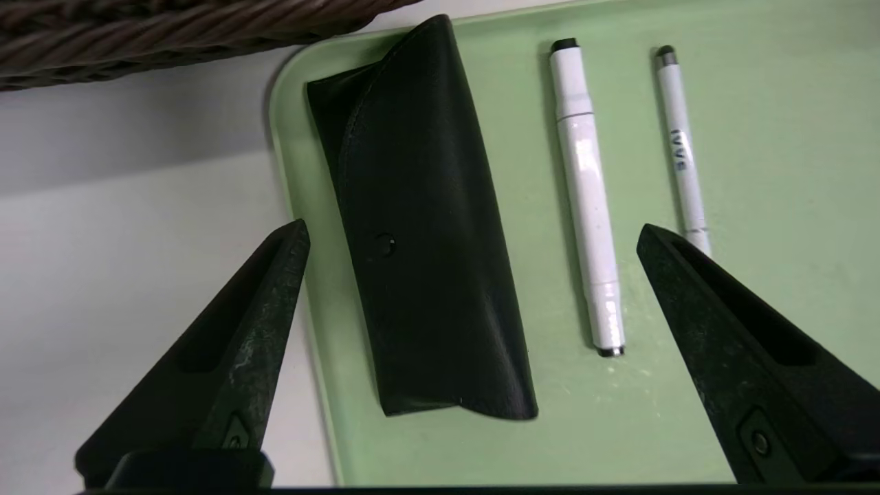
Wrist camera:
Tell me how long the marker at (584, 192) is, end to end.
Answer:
15.2 cm
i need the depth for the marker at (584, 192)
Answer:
20.9 cm
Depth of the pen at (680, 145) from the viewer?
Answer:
21.7 cm
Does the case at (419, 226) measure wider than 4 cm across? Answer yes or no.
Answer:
yes
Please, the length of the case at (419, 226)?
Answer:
14.7 cm
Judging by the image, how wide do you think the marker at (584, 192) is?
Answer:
1.7 cm
